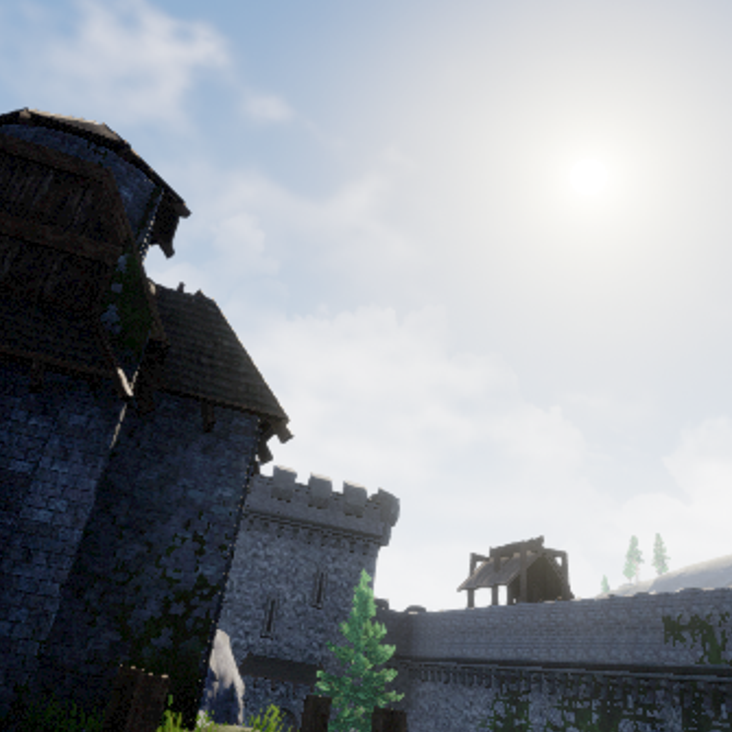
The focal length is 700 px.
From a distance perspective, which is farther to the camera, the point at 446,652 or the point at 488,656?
the point at 446,652

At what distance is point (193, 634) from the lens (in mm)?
14486

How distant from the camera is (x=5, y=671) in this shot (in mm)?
10645

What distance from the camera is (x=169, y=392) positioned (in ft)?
49.5

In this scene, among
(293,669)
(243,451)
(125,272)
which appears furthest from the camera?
(293,669)

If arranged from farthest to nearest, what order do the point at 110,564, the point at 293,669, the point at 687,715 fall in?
1. the point at 293,669
2. the point at 687,715
3. the point at 110,564

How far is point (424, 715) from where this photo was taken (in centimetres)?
4806

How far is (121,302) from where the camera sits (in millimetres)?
12658

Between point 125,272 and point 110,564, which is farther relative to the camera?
point 110,564

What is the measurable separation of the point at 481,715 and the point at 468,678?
85.9 inches

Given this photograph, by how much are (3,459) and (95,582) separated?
12.4 ft

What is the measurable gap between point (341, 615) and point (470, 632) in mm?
8726

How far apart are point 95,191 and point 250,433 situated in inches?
242

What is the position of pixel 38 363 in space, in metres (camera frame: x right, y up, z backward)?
(-5.09, 0.14, -11.14)

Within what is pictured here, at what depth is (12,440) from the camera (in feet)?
37.7

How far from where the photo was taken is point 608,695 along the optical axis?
108 ft

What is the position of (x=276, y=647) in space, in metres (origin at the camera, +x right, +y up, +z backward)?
(-5.36, -16.29, -46.25)

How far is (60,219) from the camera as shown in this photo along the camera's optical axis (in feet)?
42.0

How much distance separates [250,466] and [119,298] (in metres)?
5.35

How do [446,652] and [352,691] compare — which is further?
[446,652]

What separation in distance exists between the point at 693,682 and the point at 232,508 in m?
21.8

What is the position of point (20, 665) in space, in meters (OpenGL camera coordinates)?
(-4.76, -3.97, -10.73)

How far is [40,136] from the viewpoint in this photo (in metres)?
16.6
